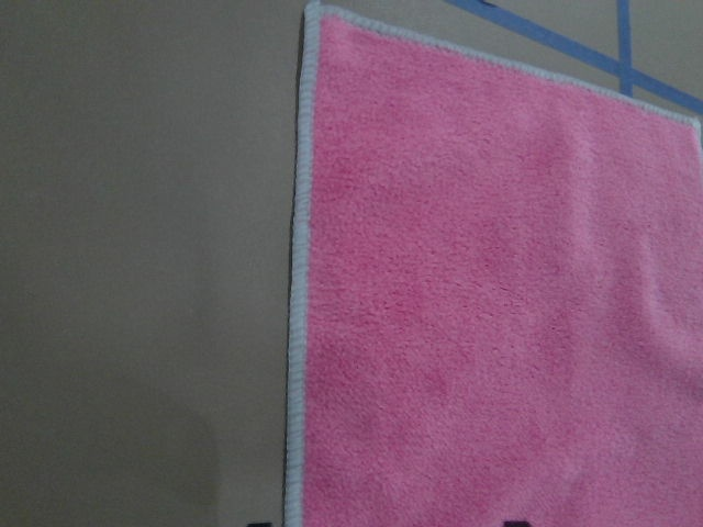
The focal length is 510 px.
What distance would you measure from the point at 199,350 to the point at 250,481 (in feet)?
0.15

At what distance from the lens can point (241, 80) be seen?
0.585ft

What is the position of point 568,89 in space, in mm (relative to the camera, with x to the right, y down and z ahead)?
(103, -84, 242)

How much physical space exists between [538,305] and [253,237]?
0.13 metres

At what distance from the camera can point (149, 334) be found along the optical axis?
0.528ft

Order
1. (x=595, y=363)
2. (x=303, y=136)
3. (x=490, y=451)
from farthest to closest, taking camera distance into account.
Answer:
(x=595, y=363), (x=490, y=451), (x=303, y=136)

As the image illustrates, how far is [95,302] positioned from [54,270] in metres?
0.01

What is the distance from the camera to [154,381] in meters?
0.16

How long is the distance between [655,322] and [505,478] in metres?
0.11

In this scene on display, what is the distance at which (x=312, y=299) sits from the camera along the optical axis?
7.17 inches

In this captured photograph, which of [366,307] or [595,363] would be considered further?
[595,363]

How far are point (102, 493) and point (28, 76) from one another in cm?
12.7

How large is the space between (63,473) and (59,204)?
0.08m

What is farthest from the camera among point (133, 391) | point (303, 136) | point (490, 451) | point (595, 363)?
point (595, 363)

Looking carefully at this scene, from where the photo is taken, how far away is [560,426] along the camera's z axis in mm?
223

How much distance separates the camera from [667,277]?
0.837 feet

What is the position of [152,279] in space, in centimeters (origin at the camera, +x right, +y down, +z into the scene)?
(-6.3, 0.4, 16.2)

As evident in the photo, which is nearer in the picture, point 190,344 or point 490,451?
point 190,344

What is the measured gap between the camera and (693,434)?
0.836 ft

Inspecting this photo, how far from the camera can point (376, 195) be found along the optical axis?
195 mm

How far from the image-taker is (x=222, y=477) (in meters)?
0.17

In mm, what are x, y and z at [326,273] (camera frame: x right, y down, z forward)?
(-9, 3, 185)
